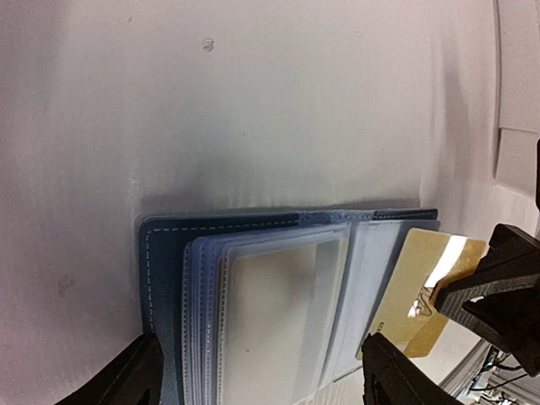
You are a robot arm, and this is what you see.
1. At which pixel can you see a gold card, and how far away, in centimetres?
x=413, y=281, 14.2 cm
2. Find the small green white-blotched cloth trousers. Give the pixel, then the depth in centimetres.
not in the image
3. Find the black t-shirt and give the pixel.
black t-shirt not found
